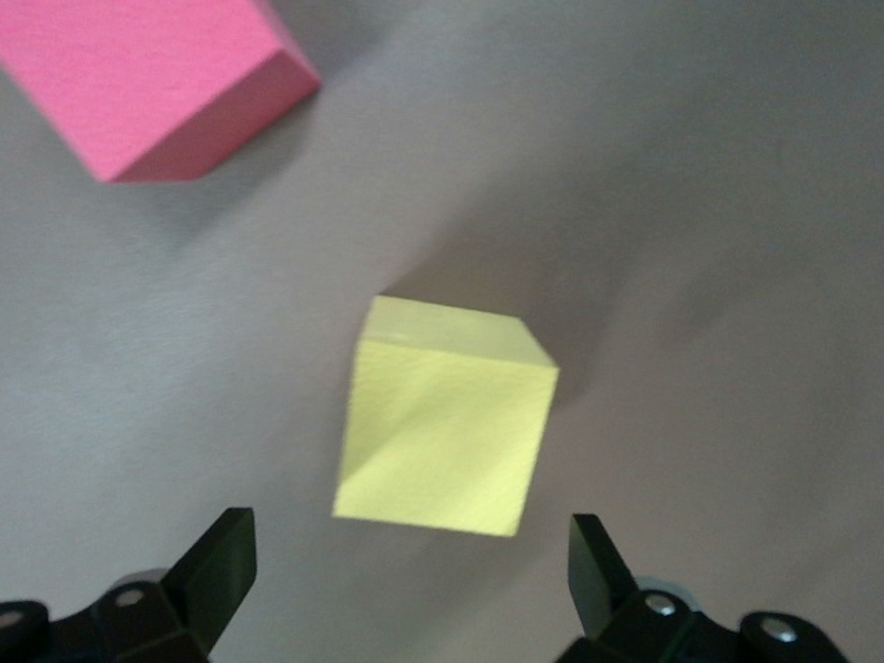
Question: Nudge the yellow cube @ column 442, row 419 a little rightward in the picture: are the red cube @ column 145, row 83 and the yellow cube @ column 442, row 419 then closer together or further apart?
Answer: further apart

Question: Turned a quarter turn counterclockwise, would the red cube @ column 145, row 83 sit above the yellow cube @ column 442, row 419 in the picture?
Answer: no

